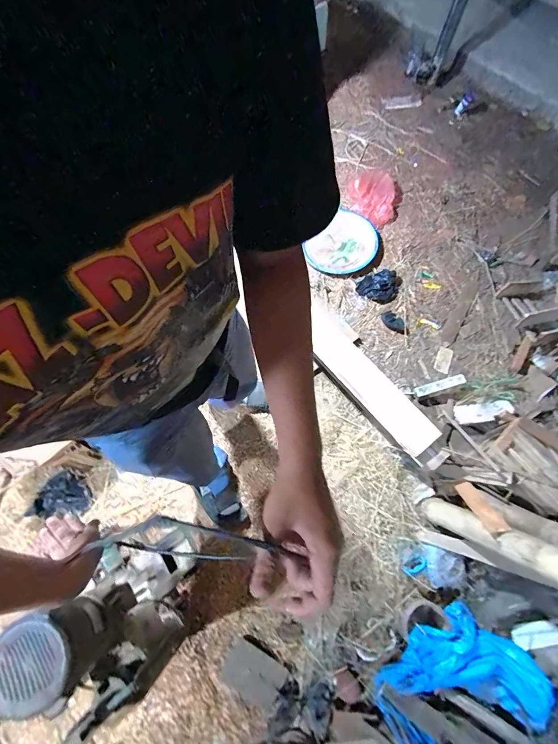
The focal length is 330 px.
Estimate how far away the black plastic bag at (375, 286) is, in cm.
157.7
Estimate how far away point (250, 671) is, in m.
1.018
